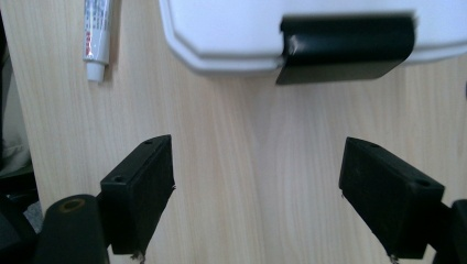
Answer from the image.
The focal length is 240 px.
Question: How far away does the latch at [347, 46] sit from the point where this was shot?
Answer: About 12 cm

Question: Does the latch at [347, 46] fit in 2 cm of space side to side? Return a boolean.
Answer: False

